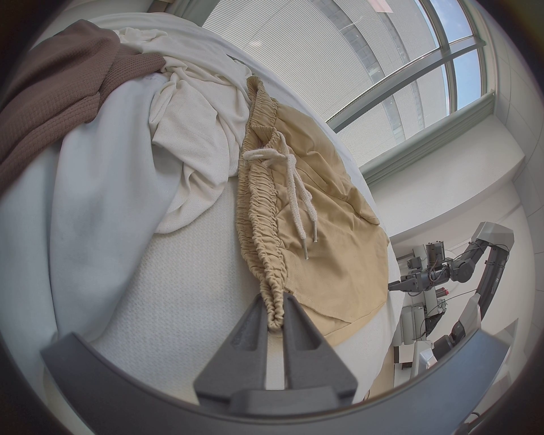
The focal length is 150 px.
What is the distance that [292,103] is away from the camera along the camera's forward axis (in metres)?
0.434

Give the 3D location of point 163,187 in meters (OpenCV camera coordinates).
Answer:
(-0.062, -0.017, 0.072)

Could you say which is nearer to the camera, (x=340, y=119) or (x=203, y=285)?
(x=203, y=285)

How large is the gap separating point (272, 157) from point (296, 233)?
0.074 m

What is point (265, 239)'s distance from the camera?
101 millimetres

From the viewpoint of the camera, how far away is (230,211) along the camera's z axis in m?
0.114

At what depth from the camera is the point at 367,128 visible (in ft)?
3.843

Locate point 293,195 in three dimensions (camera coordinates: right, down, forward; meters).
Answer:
(0.019, -0.019, 0.127)

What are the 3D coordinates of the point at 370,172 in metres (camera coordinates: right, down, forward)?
(1.225, -0.561, 1.565)

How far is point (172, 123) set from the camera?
0.074 m

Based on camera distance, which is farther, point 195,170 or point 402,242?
point 402,242

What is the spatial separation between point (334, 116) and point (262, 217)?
1.566m

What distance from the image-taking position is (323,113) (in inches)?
45.48

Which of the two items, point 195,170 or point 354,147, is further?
point 354,147

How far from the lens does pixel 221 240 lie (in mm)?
100

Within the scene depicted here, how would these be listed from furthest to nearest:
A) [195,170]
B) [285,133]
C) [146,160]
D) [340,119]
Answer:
[340,119] → [285,133] → [195,170] → [146,160]

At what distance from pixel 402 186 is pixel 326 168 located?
2089 mm

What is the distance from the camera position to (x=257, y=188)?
0.119 m

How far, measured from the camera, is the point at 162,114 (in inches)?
2.75

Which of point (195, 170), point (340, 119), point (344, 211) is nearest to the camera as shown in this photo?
point (195, 170)

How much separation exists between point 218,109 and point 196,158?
0.058m

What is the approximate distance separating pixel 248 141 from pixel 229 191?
0.184ft

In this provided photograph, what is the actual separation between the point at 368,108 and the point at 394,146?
0.707m
